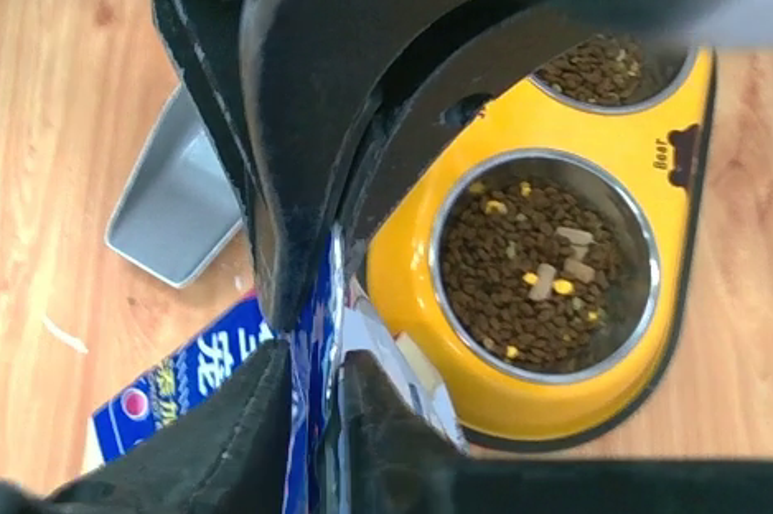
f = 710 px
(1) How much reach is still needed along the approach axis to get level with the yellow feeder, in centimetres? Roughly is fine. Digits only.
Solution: 25
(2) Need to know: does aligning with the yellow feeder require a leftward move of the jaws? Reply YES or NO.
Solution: NO
